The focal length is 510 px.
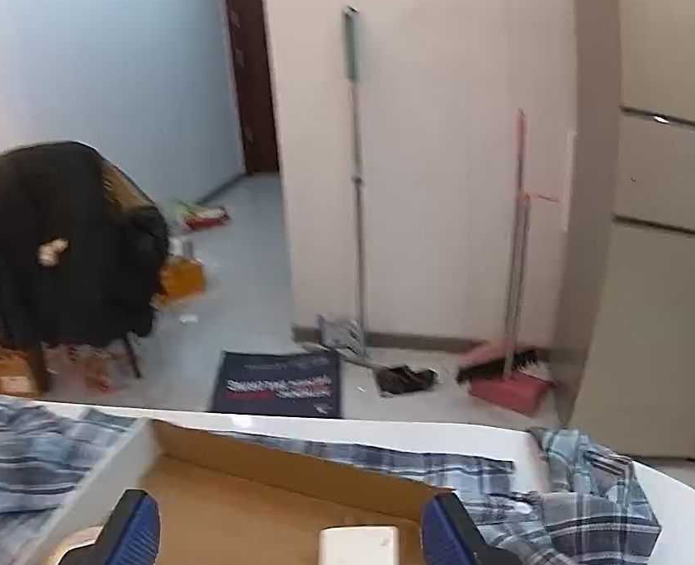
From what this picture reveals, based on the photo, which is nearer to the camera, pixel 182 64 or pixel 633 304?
pixel 633 304

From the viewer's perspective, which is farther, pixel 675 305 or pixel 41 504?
pixel 675 305

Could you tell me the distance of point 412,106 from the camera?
1486 millimetres

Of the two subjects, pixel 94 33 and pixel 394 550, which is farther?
pixel 94 33

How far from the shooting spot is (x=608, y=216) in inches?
42.52

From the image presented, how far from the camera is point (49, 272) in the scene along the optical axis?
4.313ft

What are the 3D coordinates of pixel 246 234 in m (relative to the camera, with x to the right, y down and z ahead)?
(-0.613, -0.304, 3.078)

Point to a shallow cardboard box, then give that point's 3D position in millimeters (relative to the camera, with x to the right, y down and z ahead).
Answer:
[238, 478], at (-79, 143, 347)

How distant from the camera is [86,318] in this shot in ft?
4.53

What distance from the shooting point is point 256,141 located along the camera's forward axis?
431.0 centimetres

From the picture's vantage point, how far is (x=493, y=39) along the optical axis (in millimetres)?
1354

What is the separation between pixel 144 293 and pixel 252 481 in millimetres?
1298

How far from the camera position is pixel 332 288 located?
1798mm

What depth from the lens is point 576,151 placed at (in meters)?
1.40

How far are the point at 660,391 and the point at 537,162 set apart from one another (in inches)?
29.81

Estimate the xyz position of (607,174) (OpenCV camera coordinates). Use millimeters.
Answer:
(619, -276, 1083)

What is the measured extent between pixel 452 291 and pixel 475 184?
14.72 inches

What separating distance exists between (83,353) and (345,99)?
4.487ft
